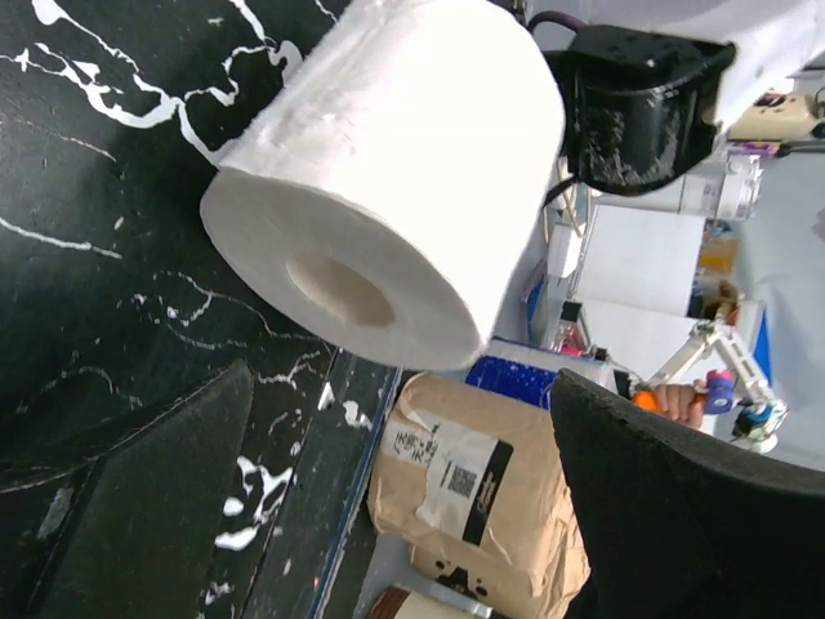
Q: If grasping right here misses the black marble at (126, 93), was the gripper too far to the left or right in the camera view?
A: right
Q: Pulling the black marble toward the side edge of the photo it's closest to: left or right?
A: left
